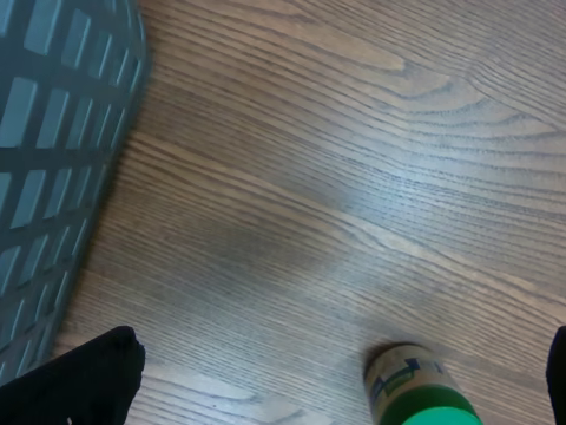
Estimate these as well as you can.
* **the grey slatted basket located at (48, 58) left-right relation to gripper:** left
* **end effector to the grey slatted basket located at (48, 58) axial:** 3.4 in
